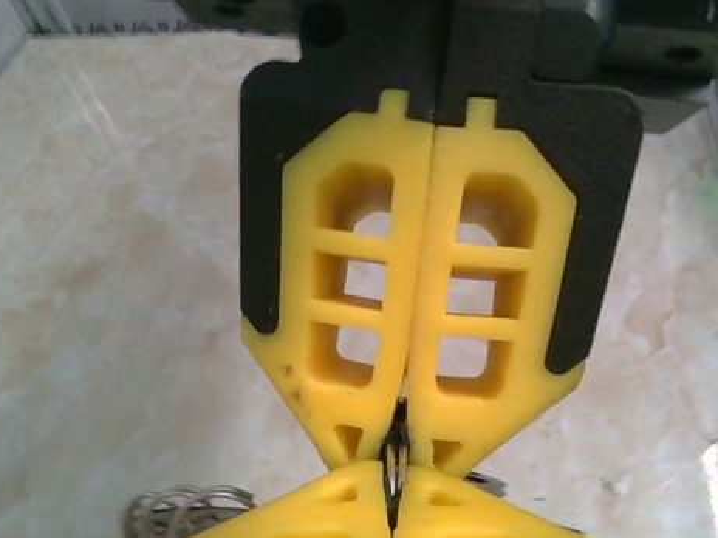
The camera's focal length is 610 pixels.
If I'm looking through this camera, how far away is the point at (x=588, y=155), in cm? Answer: 8 centimetres
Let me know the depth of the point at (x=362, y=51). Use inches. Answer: 3 inches
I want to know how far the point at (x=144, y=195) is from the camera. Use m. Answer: 0.52 metres
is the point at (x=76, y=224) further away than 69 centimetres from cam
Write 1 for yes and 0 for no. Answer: 0
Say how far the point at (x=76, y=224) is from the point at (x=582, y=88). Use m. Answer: 0.50 metres
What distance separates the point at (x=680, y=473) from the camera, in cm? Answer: 32 centimetres
